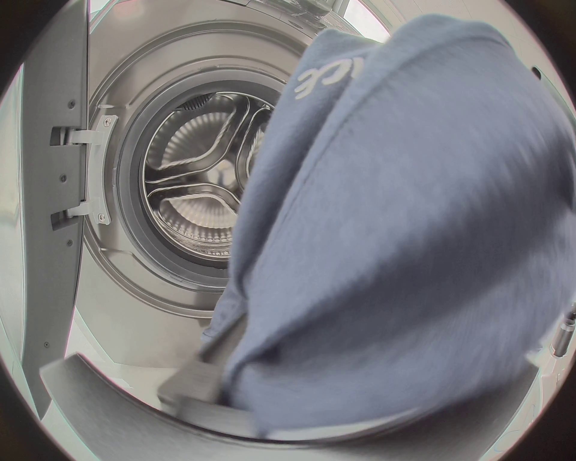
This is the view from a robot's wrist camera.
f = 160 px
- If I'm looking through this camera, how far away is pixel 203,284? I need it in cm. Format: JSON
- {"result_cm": 21.8}
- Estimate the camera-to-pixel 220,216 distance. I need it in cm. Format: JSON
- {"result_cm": 47.2}
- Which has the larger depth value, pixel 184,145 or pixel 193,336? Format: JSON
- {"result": "pixel 184,145"}
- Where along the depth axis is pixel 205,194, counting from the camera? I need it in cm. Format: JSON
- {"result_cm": 42.4}
